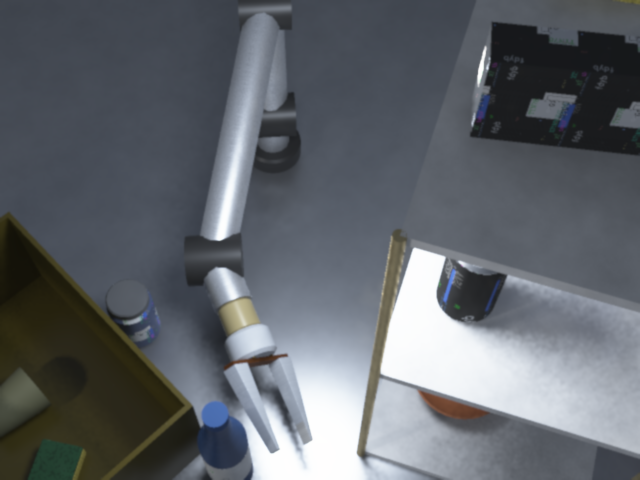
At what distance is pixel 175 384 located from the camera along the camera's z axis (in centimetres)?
120.7

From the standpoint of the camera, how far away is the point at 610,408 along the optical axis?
0.886 m

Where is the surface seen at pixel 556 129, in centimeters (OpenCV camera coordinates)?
(18.9, -8.8, 68.2)

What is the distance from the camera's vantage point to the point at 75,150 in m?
1.408

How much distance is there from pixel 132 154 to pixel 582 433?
855mm

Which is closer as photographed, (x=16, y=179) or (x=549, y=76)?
(x=549, y=76)

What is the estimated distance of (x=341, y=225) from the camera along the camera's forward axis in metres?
1.342

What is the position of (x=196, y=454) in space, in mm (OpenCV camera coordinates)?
(-166, 288, 1147)

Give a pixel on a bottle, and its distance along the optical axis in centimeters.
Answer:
(224, 444), 99.0 centimeters

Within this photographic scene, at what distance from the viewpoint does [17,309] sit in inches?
49.59

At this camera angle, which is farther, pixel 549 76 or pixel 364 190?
pixel 364 190

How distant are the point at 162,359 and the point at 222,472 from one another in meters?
0.238

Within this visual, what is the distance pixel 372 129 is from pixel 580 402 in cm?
67.8

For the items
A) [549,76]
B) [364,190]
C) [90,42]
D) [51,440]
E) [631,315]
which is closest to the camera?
[549,76]

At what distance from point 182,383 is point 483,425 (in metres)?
0.423

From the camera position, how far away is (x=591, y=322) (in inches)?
36.82

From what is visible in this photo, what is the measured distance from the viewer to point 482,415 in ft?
3.741

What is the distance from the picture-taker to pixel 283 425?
1.179 metres
